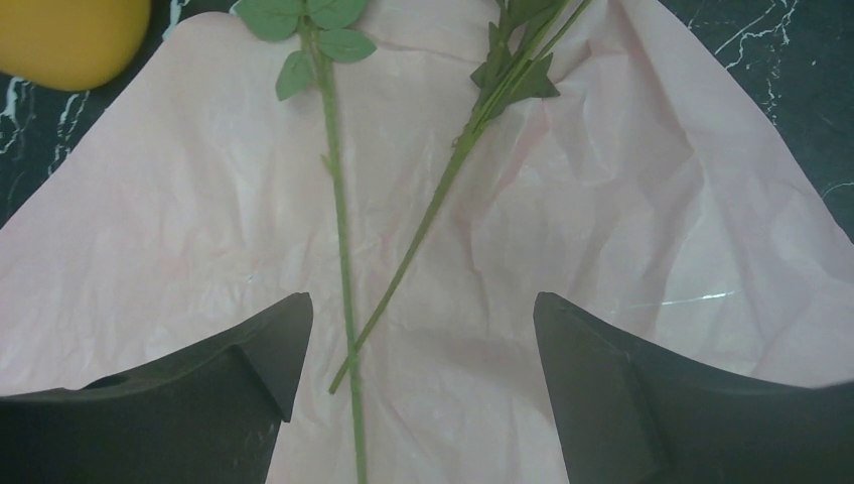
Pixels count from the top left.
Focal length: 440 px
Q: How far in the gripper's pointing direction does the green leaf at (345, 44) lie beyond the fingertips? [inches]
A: 7.1 inches
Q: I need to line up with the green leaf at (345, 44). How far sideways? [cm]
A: 4.5 centimetres left
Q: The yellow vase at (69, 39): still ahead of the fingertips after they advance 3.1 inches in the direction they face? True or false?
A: true
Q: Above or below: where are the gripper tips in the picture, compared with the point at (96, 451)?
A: above
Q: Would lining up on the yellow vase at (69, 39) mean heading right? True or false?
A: false
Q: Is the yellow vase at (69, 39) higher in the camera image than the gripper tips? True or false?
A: true
